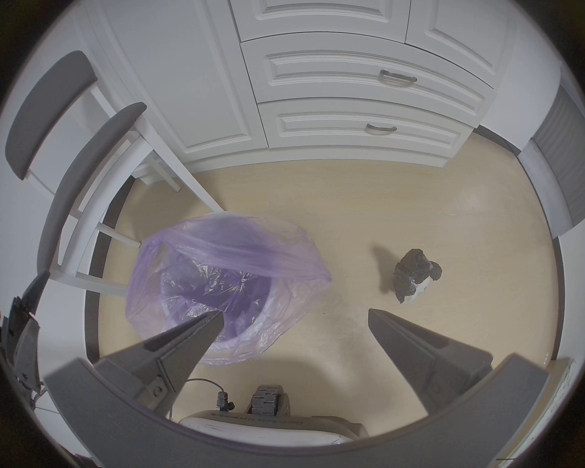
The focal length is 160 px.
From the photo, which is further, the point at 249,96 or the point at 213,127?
the point at 213,127

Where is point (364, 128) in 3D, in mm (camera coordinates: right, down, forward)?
(241, -356, 438)

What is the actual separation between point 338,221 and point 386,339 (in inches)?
17.79

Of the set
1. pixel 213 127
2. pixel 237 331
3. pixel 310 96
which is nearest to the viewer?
pixel 237 331

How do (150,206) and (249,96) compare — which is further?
(150,206)

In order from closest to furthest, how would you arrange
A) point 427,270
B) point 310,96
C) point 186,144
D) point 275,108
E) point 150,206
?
point 427,270 < point 310,96 < point 275,108 < point 186,144 < point 150,206

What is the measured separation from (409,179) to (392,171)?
7.8cm

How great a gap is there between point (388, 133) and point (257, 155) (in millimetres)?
499

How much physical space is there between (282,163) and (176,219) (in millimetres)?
505

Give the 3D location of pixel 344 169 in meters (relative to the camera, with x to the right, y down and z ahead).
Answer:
(0.204, -0.253, 0.573)

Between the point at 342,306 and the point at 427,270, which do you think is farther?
the point at 342,306

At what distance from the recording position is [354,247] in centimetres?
46.2

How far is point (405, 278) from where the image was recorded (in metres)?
0.32

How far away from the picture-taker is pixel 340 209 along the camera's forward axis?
1.684ft

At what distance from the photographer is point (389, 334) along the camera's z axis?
2.64 inches

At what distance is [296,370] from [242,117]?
2.520ft

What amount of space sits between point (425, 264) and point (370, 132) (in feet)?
1.48

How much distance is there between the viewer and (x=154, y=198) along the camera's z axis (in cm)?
64.9

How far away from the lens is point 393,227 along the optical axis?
1.538 ft

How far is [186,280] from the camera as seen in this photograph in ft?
0.84

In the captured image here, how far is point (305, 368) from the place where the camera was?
1.143 ft

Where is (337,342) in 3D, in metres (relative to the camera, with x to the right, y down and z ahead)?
(0.123, 0.290, 0.368)

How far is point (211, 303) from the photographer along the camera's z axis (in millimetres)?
255
